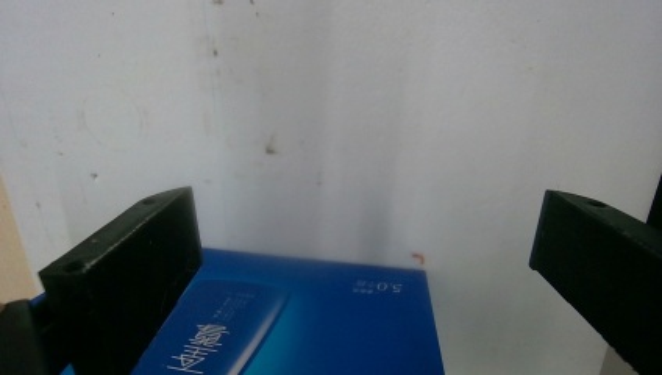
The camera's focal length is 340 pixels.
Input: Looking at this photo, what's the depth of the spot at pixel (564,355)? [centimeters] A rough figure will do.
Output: 26 cm
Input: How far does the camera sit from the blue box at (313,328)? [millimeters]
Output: 191 mm
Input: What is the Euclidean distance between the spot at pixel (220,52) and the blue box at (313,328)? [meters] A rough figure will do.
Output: 0.19 m
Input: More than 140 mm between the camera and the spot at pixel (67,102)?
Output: Yes
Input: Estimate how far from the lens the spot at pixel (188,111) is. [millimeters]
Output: 248 mm
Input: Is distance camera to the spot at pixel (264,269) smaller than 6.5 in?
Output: No
